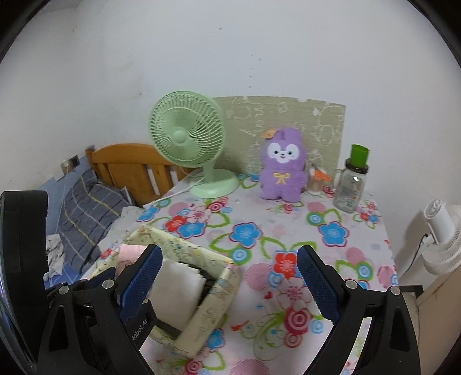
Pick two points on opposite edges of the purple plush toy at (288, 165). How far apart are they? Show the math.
Real span ≈ 12.2 cm
Endpoints: (262, 165), (304, 165)
Span in pixels = 304 - 262 = 42 px
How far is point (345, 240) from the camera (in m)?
0.352
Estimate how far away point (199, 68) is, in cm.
49.1
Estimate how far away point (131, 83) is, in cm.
60.3
